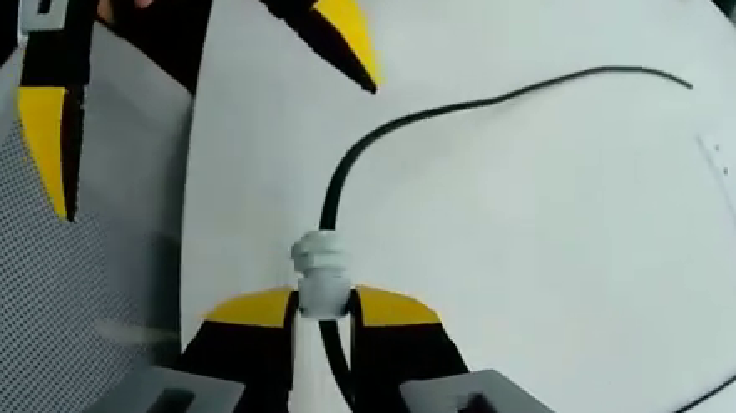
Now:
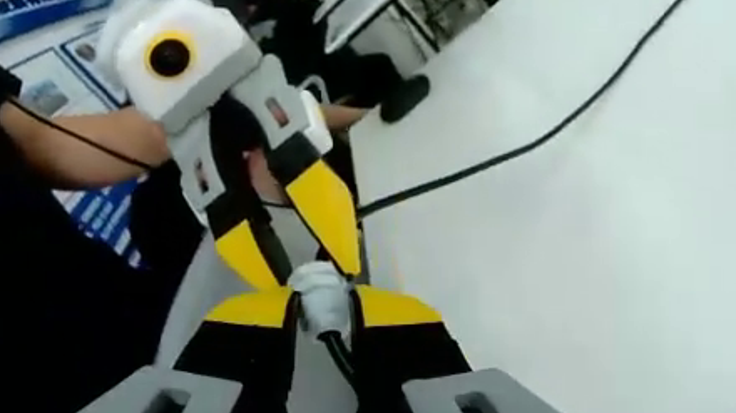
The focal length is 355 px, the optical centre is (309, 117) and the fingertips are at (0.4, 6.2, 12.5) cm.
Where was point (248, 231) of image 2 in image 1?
[60, 104]
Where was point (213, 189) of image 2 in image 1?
[51, 15]
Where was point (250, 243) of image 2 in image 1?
[55, 120]
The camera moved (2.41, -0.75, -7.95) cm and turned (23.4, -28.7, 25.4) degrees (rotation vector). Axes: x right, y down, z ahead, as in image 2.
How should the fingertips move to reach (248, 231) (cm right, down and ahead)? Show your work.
In image 1: (60, 104)
Lens distortion: large, but it has little effect on this depth
Without the rotation = (60, 104) rotated by (-23.4, 28.7, -25.4) degrees = (300, 309)
Disparity in y = 309 - 231 = 78 px
Pixels from centre = 309 - 117 = 192 px
Depth = (focal length * move down - pixels from centre * move ahead) / disparity = (355 * (-0.75) - 192 * (-7.95)) / 78 = (-266.25 - (-1526.4)) / 78 = 1260.15 / 78 = 16.2 cm
Right of the camera ~ -2.9 cm
Down from the camera ~ 5.5 cm
Offset = (right, down, depth) - fingertips = (-2.9, 5.5, 16.2) - (0.4, 6.2, 12.5) = (-3.3, -0.7, 3.7) cm
Between the fingers? no
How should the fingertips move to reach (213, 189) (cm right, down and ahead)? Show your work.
In image 1: (51, 15)
Lens distortion: too large to triangulate
Depth by eye ~ 17.7 cm
Right of the camera ~ -5.0 cm
Down from the camera ~ 3.8 cm
Offset = (right, down, depth) - fingertips = (-5.0, 3.8, 17.7) - (0.4, 6.2, 12.5) = (-5.4, -2.4, 5.2) cm
Between the fingers? no
